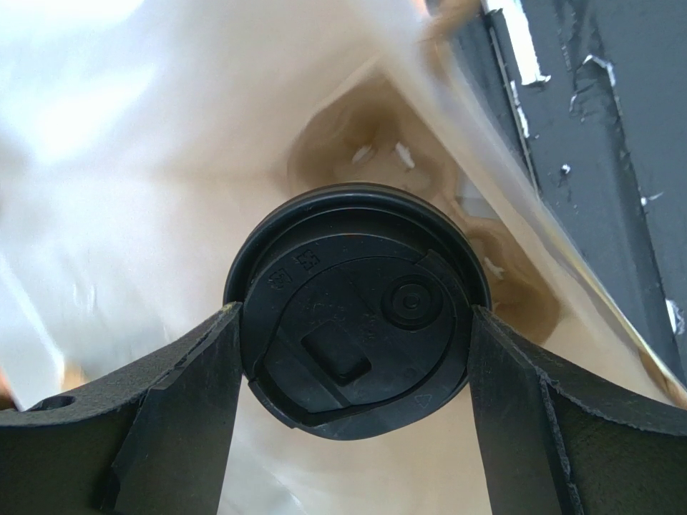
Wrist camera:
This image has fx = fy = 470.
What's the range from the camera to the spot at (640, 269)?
The spot at (640, 269) sits about 31.8 cm away.

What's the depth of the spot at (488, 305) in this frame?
It's roughly 14.4 cm from the lens.

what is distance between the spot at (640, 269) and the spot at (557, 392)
Straight line: 29.2 cm.

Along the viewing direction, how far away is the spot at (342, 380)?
Close to 14.5 cm.

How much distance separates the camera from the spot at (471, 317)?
About 13.8 cm.

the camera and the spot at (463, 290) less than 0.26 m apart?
Yes

